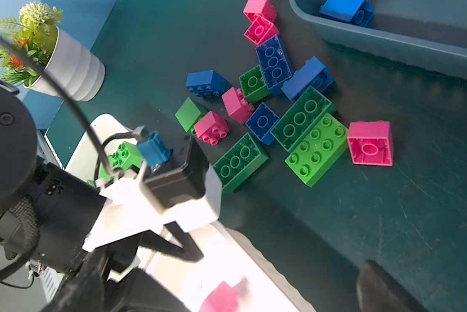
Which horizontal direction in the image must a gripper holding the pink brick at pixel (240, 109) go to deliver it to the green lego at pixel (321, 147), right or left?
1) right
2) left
1
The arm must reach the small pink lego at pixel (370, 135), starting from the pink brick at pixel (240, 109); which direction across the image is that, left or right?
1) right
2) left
1
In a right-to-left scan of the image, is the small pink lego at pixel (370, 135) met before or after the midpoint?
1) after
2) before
2
